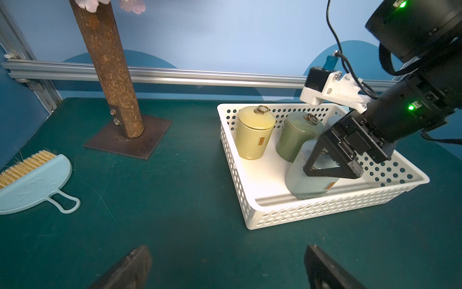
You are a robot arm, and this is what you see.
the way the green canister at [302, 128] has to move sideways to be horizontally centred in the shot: left.
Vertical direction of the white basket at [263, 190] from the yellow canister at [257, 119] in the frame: down
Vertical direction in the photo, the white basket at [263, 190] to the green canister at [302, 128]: up.
